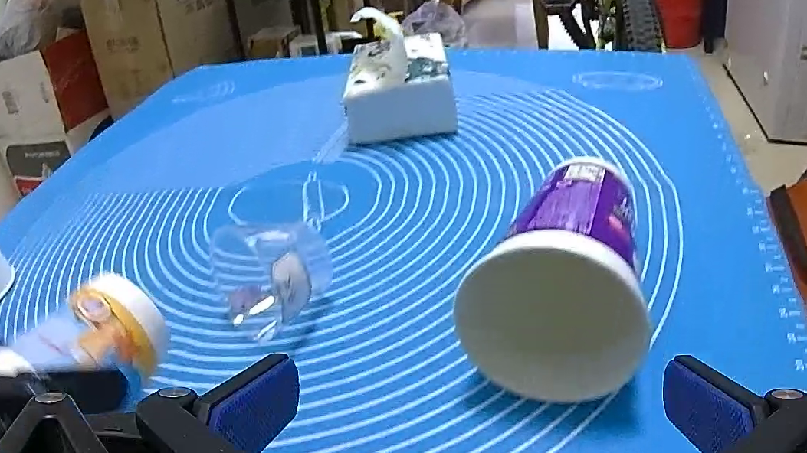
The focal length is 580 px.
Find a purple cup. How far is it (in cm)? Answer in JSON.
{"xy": [559, 281], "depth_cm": 22.4}
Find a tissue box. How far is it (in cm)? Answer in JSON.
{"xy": [404, 97], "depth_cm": 46.3}
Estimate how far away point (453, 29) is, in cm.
180.3
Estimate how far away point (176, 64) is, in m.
0.91
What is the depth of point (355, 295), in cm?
32.7
